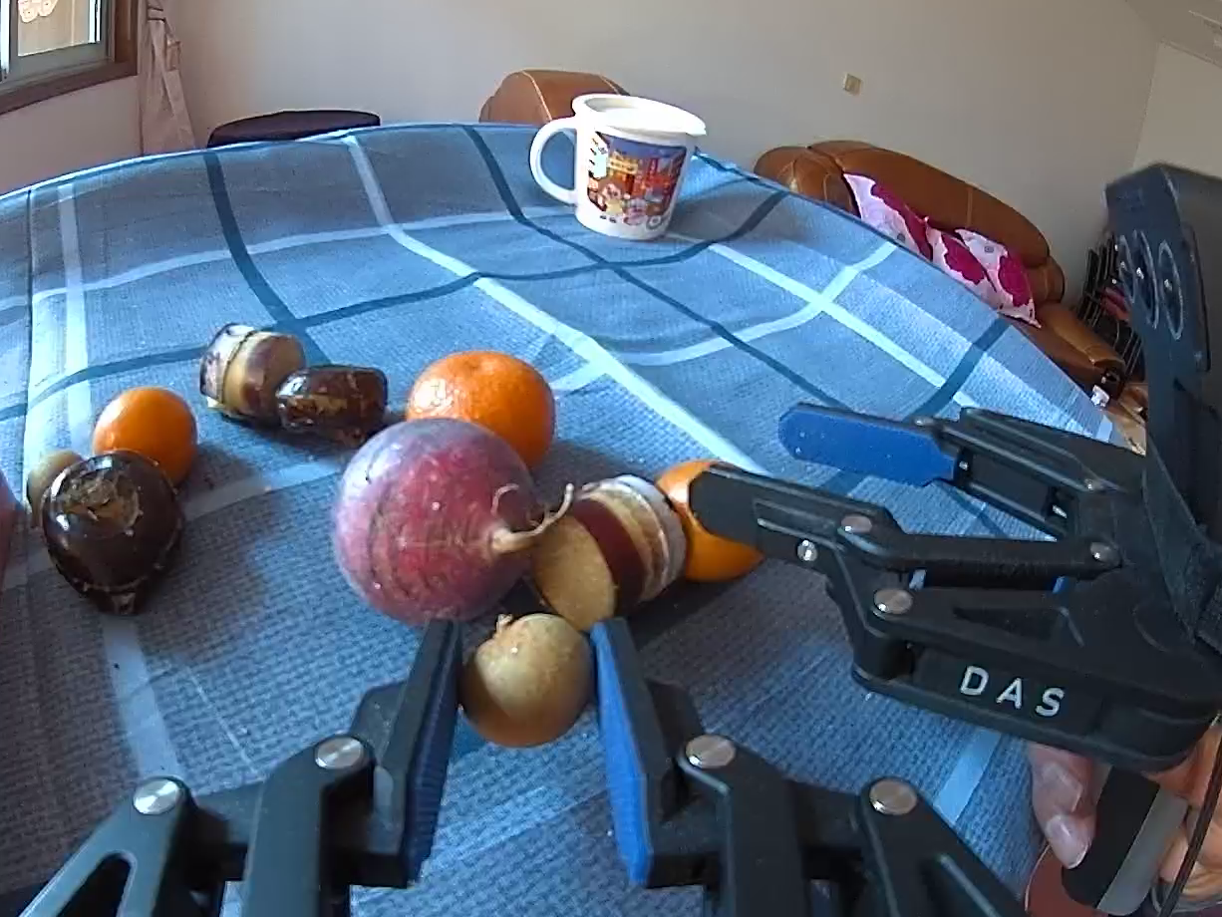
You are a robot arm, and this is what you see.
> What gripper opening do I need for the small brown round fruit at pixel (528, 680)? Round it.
Roughly 0.02m.
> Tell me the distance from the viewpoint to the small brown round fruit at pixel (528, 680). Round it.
Roughly 0.11m.
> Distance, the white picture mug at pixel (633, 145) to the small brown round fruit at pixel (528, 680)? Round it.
Roughly 0.39m.
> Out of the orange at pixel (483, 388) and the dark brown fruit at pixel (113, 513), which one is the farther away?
The orange.
